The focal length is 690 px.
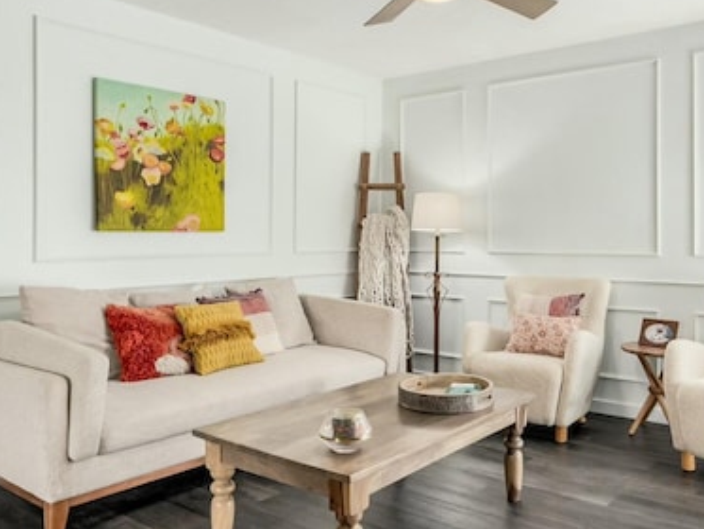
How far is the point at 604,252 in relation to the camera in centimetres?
434

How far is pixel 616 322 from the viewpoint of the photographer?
429 cm

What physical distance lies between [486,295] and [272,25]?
236cm

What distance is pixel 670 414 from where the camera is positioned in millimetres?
3244

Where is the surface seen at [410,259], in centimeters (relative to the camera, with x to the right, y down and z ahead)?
(47, -4, 542)

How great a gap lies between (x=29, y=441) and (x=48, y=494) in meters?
0.22

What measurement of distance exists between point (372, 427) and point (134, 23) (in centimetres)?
270

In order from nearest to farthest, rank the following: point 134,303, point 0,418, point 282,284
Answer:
point 0,418
point 134,303
point 282,284

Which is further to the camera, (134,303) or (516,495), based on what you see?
(134,303)

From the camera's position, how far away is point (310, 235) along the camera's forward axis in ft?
16.4

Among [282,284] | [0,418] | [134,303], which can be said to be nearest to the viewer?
[0,418]

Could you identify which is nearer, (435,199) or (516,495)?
(516,495)

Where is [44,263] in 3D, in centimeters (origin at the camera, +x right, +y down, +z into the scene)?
(-153, -1, 360)

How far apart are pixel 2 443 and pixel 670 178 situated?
3720 mm

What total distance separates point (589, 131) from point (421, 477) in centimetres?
249

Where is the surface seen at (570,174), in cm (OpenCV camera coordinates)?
(147, -60, 448)

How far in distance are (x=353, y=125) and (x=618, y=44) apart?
2038mm

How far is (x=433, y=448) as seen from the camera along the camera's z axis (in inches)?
93.2

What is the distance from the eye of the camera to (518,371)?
149 inches

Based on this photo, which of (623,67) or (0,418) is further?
(623,67)

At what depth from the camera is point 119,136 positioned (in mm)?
3826

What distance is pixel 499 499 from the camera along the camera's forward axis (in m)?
2.98

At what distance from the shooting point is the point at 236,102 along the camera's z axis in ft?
14.5
